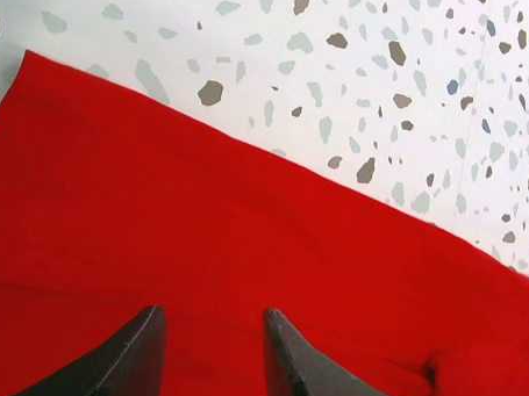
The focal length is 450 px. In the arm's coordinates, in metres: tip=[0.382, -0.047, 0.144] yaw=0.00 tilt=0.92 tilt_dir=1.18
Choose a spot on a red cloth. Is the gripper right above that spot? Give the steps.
Red cloth: at (107, 204)
Going straight down, the gripper lands at: (120, 277)
Gap right in the image ≈ -0.007 m
Gap up in the image ≈ 0.043 m
Image right, in the arm's axes = (cos(yaw), sin(yaw)) = (cos(0.00), sin(0.00)) = (1.000, 0.000)
Image up, in the arm's axes = (-sin(yaw), cos(yaw)) = (0.000, 1.000)
Move = gap right × image right + gap up × image up = -0.007 × (1.000, 0.000) + 0.043 × (0.000, 1.000) = (-0.007, 0.043) m
Target = tip + move = (0.382, -0.047) + (-0.007, 0.043) = (0.375, -0.004) m
Distance to move = √((-0.007)² + 0.043²) = 0.044 m
Lined up (within 0.02 m)? 0.044 ≥ 0.02, so no
